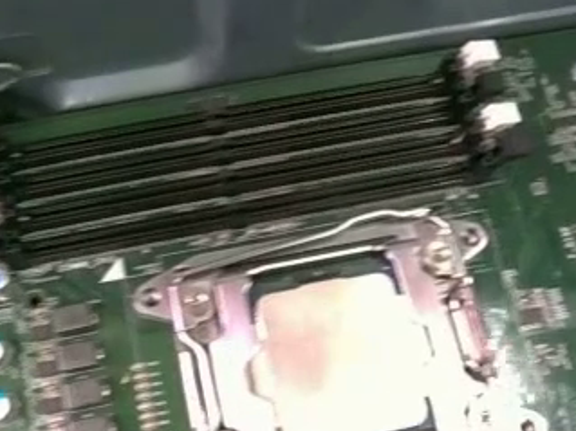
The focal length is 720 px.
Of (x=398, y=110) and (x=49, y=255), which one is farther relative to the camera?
(x=398, y=110)

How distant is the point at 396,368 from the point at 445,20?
107 mm

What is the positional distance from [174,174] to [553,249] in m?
0.113

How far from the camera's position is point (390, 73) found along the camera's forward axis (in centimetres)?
22.9

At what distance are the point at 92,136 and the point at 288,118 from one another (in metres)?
0.058

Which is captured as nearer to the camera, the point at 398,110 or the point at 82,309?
the point at 82,309

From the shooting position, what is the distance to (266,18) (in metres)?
0.203

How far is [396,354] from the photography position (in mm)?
191

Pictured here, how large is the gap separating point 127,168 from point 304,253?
5.7 cm

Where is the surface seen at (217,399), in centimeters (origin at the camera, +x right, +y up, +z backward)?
(-1.9, -4.9, -18.6)

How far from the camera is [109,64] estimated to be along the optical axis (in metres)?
0.210

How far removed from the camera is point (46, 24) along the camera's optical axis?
0.613ft

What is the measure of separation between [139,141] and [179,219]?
0.027m

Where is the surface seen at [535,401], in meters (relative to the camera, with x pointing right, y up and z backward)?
(0.068, -0.052, -0.198)

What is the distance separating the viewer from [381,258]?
20.3 centimetres

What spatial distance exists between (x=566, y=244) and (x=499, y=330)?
3.4cm

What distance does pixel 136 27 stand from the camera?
7.77 inches

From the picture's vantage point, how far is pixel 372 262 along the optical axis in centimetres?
20.3

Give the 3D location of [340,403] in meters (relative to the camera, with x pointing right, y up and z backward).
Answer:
(0.014, -0.049, -0.185)

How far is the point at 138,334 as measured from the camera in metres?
0.195

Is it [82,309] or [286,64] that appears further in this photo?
[286,64]
